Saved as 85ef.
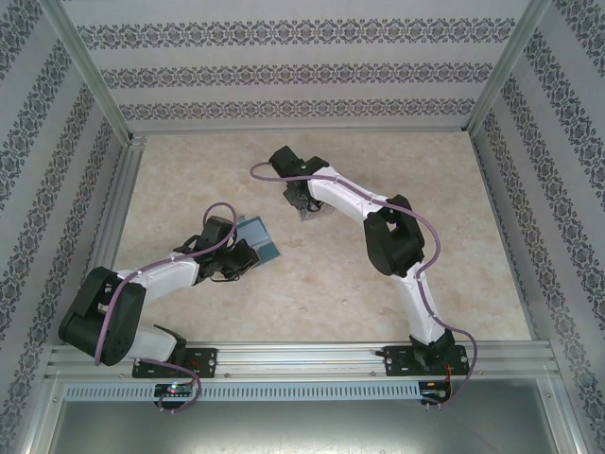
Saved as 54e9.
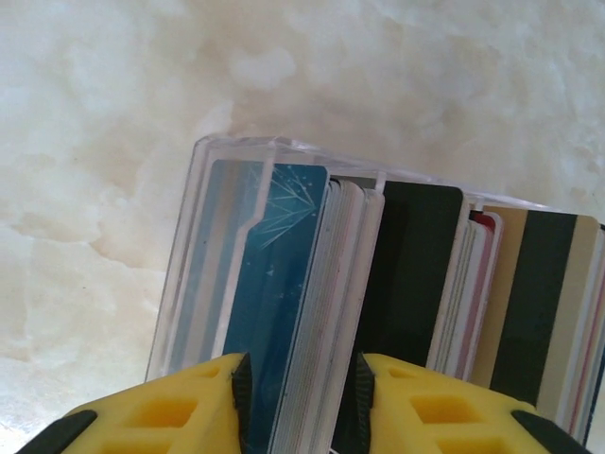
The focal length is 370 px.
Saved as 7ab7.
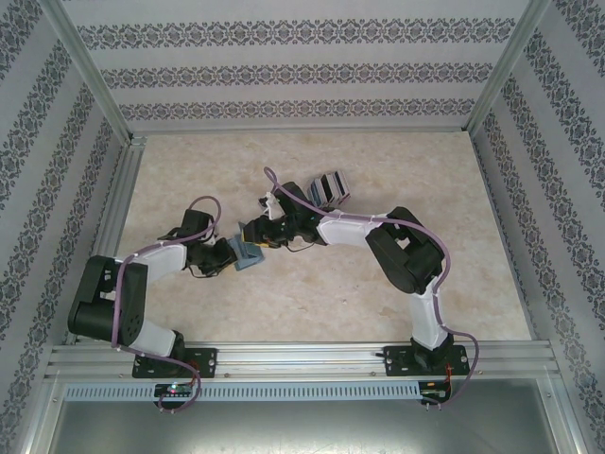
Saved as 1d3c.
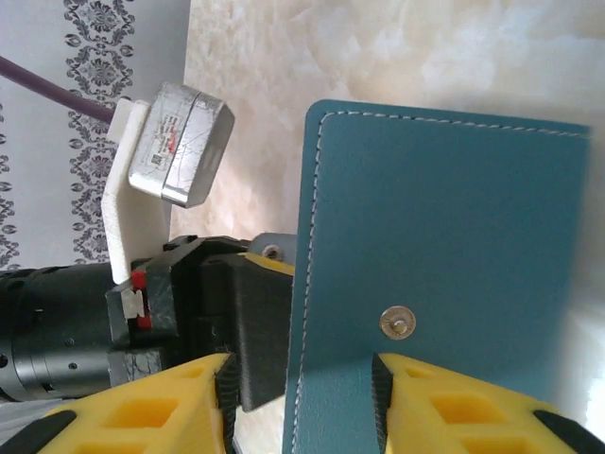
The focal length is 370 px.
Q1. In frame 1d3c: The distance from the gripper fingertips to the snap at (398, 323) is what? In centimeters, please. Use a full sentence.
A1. The snap at (398, 323) sits 3 cm from the gripper's fingertips.

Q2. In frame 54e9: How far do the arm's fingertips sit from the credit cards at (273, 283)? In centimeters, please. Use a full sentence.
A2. The distance from the fingertips to the credit cards at (273, 283) is 2 cm.

